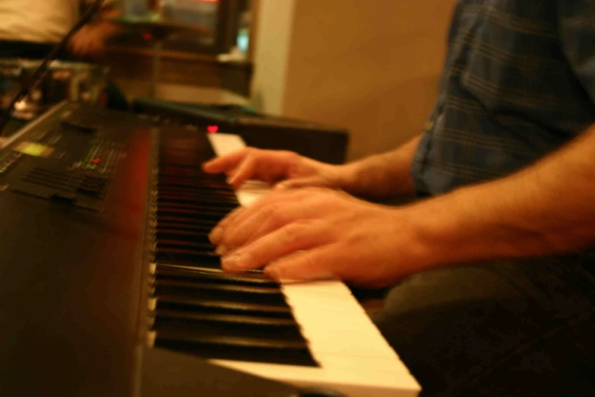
- How wide is the piano key located at (236, 347) from the gripper's point of view in inches? Format: JSON
- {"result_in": 0.4}
- Give an estimate of the overall length of the piano key located at (236, 347). [inches] Format: JSON
- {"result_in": 3.3}
- distance from camera to the piano key located at (236, 347) in inches? Format: JSON
- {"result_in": 19.5}
